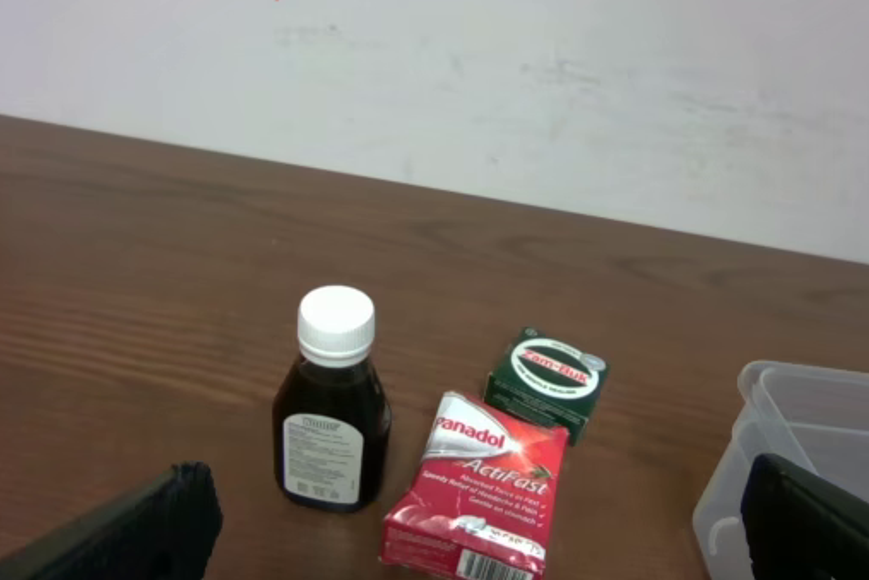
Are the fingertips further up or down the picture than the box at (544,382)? down
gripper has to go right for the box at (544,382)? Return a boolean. true
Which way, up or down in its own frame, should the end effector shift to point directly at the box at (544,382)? down
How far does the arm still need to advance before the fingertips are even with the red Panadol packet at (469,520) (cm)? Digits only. 9.8
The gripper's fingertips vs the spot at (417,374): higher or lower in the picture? lower
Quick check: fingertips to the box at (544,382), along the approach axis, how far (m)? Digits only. 0.202
